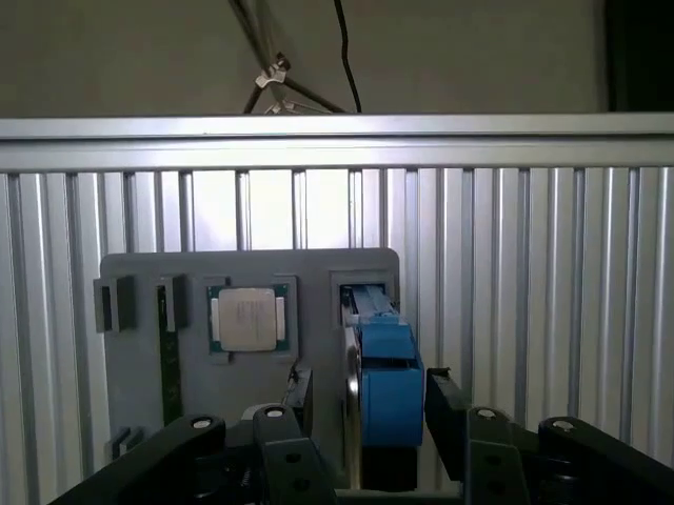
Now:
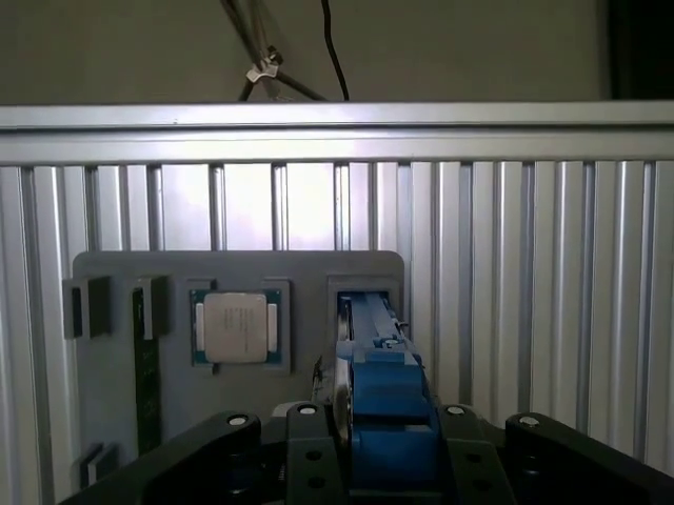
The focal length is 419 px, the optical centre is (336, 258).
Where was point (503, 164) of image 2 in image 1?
[502, 170]
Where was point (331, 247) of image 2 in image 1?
[340, 246]
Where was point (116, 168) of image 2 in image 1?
[151, 174]
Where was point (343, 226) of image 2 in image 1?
[357, 227]
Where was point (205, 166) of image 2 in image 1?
[232, 172]
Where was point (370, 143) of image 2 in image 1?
[380, 151]
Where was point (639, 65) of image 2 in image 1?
[637, 69]
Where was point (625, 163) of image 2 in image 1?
[612, 169]
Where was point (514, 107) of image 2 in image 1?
[511, 119]
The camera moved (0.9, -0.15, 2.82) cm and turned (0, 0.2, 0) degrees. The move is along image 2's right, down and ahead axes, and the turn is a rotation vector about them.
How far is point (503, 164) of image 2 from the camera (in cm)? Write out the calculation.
Same point in image 1: (502, 170)
Lens distortion: small
Corrected for the turn = (502, 170) rotated by (0, -0.2, 0) degrees = (500, 170)
Disparity in y = 170 - 164 = 6 px, too small to triangulate
Estimated depth: about 27.5 cm
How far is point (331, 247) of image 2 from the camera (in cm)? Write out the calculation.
Same point in image 1: (340, 246)
Lens distortion: small
Corrected for the turn = (340, 246) rotated by (0, -0.2, 0) degrees = (339, 246)
Disparity in x = 339 - 331 = 8 px, too small to triangulate
Estimated depth: about 27.0 cm
